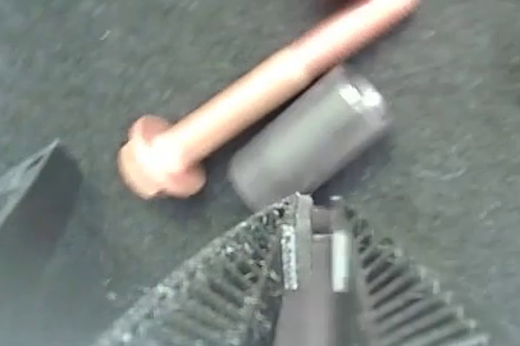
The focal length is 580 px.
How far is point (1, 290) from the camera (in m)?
0.117
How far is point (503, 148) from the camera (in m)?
0.137
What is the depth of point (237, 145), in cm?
15.0
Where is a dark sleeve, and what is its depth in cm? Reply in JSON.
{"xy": [309, 313], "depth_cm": 13.3}
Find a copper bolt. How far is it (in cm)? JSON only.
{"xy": [270, 82], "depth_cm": 13.4}
